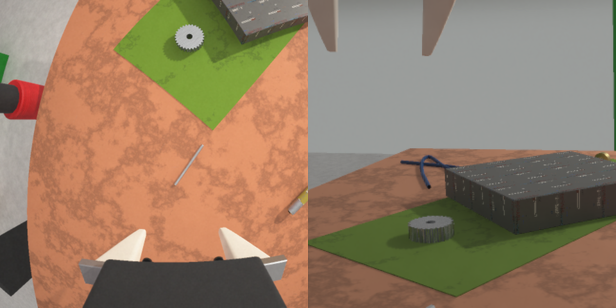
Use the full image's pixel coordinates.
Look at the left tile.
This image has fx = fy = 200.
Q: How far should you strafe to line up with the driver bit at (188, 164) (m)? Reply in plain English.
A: The horizontal offset in the image from the tool tip to the driver bit at (188, 164) is 0.012 metres right.
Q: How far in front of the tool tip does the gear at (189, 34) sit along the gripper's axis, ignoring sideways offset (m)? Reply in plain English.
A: To be level with the gear at (189, 34), the gripper must still advance 0.187 metres.
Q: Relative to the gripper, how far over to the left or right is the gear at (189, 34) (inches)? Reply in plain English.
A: The lateral move that lines the hand up with the gear at (189, 34) is 0.5 inches right.
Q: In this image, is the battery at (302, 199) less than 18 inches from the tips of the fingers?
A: yes
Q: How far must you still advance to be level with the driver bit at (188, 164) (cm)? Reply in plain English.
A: Ignoring sideways offset, the driver bit at (188, 164) is ahead of the fingertips along the gripper's axis by 18.7 centimetres.
